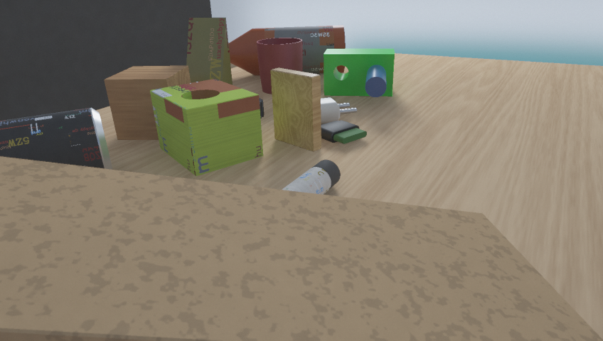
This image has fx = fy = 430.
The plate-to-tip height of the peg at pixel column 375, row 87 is 6.0 centimeters.
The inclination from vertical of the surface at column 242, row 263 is 78 deg.
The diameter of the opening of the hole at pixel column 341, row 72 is 1.7 centimeters.
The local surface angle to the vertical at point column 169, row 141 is 0 deg.
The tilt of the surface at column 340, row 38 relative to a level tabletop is 55 deg.
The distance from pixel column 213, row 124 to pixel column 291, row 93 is 7.3 centimeters.
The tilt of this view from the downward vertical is 65 deg.
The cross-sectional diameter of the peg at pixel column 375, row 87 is 2.2 centimeters.
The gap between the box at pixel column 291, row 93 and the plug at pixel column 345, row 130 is 1.3 centimeters.
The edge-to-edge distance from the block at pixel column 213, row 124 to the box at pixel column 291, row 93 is 2.8 centimeters.
